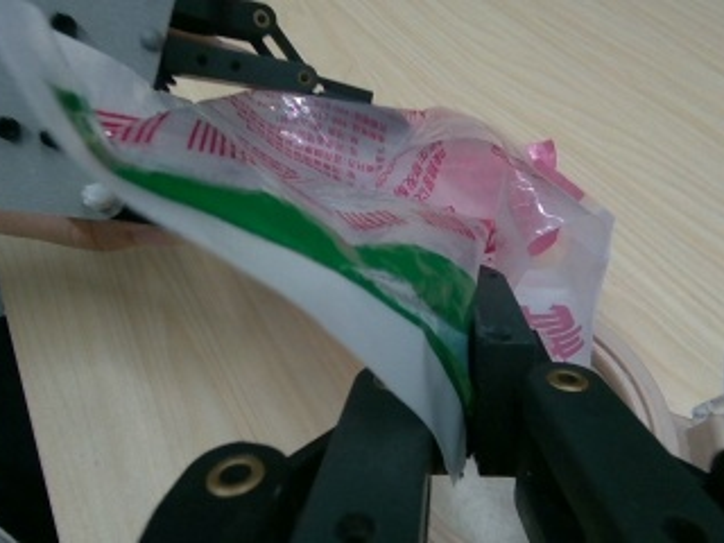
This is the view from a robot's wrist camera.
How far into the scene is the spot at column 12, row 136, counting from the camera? Its depth is about 0.099 meters.
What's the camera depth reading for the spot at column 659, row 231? About 0.263 meters.
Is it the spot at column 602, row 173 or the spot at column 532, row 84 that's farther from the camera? It would be the spot at column 532, row 84.
